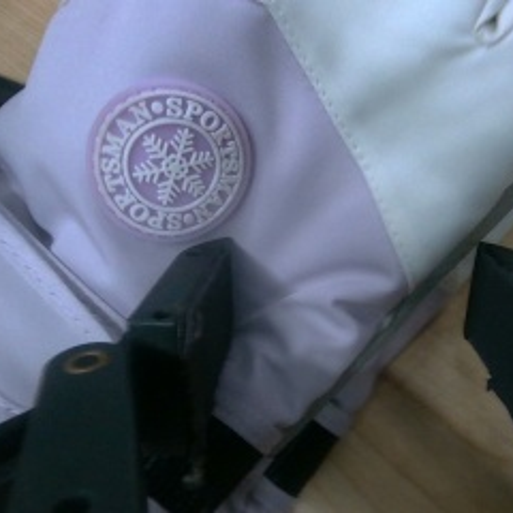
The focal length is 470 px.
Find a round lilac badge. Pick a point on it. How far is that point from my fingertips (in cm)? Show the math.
Where the fingertips would meet: at (341, 283), depth ≈ 11.2 cm
Round lilac badge: at (172, 157), depth ≈ 8.5 cm
Ahead = object depth − fingertip depth = 8.5 − 11.2 = -2.7 cm
Right of the fingertips ≈ -3.3 cm
Down from the fingertips ≈ -2.5 cm
Total distance = √(ahead² + right² + down²) = √((-2.7)² + (-3.3)² + (-2.5)²) = 4.9 cm
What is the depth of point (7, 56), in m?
0.208
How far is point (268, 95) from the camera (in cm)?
8.6
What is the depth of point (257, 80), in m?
0.085
